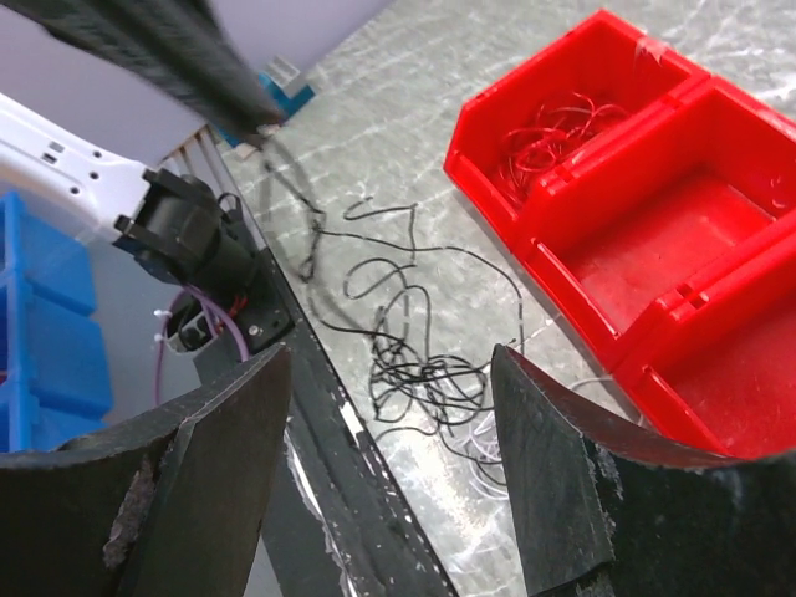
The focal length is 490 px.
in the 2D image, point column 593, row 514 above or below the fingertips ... below
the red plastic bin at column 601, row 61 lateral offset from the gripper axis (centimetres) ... right by 17
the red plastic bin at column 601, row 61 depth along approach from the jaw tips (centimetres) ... 35
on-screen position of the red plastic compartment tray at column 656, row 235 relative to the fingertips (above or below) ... above
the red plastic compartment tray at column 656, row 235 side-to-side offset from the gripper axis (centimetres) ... right by 20
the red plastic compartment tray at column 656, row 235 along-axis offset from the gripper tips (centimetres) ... 20
